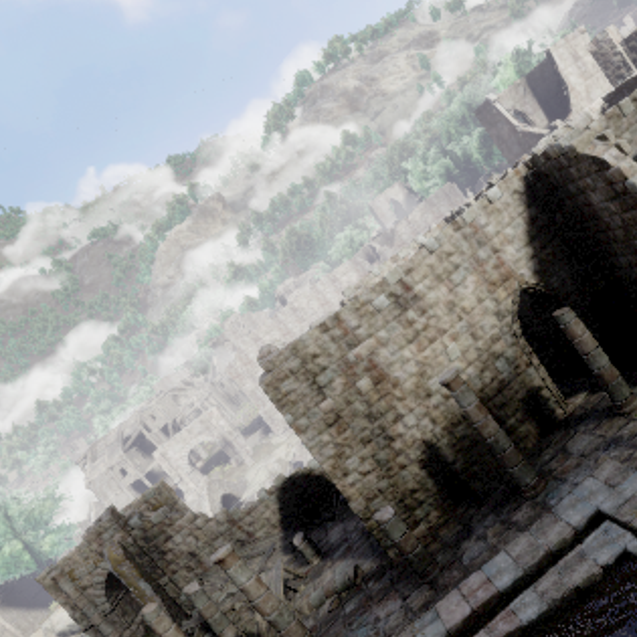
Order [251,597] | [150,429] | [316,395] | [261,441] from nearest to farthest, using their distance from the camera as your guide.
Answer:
[251,597], [316,395], [261,441], [150,429]

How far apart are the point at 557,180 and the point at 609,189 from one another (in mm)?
2422

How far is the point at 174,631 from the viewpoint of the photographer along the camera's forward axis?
62.9 feet

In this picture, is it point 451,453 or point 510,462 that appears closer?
point 510,462

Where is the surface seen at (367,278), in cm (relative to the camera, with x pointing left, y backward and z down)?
(-233, -2863, -174)

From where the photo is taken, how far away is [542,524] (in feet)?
45.5

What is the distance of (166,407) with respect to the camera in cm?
8092

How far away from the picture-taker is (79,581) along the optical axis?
3714cm

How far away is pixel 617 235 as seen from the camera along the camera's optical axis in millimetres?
16892

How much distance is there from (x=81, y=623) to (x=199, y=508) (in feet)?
48.4

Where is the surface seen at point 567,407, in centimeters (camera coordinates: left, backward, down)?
(-784, -1918, 279)

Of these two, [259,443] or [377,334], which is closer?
[377,334]

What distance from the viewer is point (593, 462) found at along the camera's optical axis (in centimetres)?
1538

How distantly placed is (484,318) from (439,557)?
7048mm

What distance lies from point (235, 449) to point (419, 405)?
169ft

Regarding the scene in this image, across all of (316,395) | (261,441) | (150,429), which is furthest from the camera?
(150,429)

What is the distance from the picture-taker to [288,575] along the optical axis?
950 inches

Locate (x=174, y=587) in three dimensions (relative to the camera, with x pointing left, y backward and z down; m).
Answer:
(5.69, -27.59, 11.16)

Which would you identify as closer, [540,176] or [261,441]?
[540,176]

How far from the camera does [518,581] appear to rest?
12.9m

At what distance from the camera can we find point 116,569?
87.3 ft

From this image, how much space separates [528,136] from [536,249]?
23.4 metres

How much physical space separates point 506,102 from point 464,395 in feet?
108
